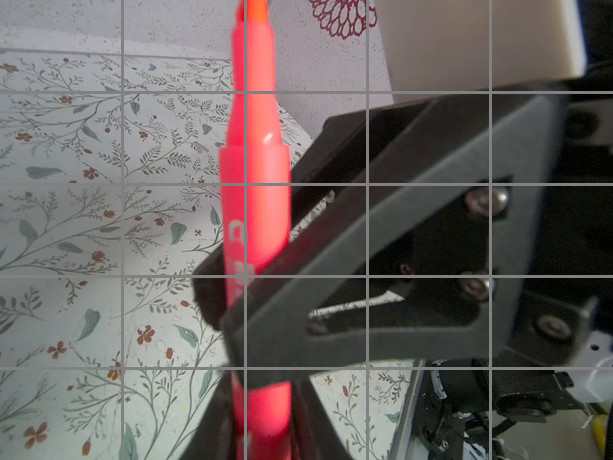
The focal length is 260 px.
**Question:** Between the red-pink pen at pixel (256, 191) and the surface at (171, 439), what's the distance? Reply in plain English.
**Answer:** Going straight from the red-pink pen at pixel (256, 191) to the surface at (171, 439) covers 25.9 cm.

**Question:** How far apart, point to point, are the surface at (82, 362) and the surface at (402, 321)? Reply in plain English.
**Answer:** A straight line from the surface at (82, 362) to the surface at (402, 321) would be 26.5 cm long.

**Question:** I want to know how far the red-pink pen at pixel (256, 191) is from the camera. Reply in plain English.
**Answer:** The z-distance from the camera to the red-pink pen at pixel (256, 191) is 5.1 cm.

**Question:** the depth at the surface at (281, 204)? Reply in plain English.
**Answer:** The distance between the camera and the surface at (281, 204) comes out to 5.5 cm.

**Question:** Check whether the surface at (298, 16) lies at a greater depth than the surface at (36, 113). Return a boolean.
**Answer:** true

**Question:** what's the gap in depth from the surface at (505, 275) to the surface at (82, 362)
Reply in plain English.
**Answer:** The range offset of the surface at (82, 362) beyond the surface at (505, 275) is 12.3 cm.

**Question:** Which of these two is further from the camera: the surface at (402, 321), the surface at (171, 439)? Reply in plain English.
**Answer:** In terms of distance to the camera, between the surface at (402, 321) and the surface at (171, 439) the larger belongs to the surface at (171, 439).

